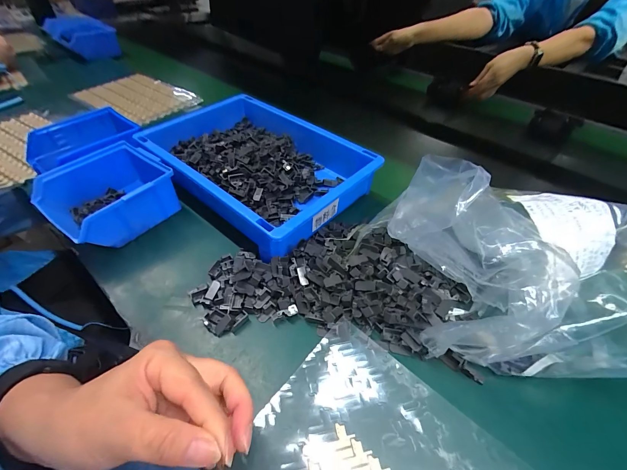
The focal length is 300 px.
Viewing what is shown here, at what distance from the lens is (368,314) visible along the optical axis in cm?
30.4

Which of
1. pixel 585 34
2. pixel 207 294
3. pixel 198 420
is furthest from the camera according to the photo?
pixel 585 34

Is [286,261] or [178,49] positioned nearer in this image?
[286,261]

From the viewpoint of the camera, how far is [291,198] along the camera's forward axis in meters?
0.414

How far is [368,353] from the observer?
0.290 meters

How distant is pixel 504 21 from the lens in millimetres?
756

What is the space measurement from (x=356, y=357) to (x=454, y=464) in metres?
0.109

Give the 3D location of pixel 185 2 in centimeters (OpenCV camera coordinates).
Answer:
(-34.2, -62.0, 79.2)

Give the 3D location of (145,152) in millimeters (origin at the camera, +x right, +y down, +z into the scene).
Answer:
(-220, -108, 389)

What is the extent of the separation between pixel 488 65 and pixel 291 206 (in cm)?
59.4

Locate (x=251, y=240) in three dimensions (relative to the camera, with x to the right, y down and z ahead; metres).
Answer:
(-0.078, 0.008, 0.371)

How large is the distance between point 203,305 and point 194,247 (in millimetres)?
88

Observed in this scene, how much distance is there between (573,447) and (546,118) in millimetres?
616

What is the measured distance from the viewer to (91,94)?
57.9 centimetres

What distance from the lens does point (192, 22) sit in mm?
825

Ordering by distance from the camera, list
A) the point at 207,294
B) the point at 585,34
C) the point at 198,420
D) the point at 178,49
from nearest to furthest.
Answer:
the point at 198,420, the point at 207,294, the point at 585,34, the point at 178,49

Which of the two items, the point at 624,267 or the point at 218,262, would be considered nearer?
the point at 624,267

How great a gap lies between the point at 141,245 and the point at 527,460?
437 mm

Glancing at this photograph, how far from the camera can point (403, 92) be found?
734 mm

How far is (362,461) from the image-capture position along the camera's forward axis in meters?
0.235

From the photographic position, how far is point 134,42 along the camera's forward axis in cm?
73.1

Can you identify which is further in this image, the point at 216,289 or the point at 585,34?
the point at 585,34

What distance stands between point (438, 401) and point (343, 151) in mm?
336
